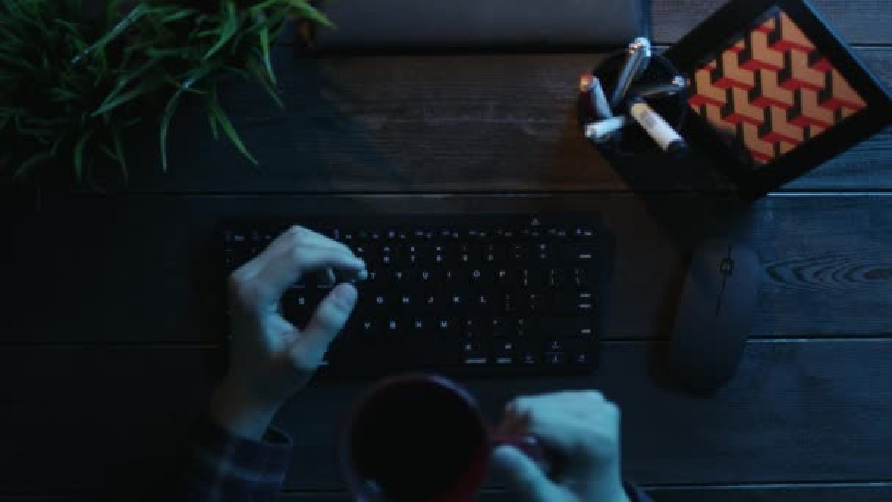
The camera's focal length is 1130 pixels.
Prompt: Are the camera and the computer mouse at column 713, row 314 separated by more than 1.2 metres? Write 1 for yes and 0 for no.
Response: 0

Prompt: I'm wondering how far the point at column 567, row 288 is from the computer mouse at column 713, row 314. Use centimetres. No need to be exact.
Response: Looks like 11 centimetres.

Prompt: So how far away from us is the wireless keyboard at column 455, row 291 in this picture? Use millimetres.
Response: It's about 836 millimetres away.

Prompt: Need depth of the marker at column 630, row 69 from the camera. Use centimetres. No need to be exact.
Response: Close to 78 centimetres.

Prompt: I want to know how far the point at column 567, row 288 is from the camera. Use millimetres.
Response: Estimated at 842 millimetres.

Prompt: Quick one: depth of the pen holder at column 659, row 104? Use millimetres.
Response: It's roughly 808 millimetres from the lens.

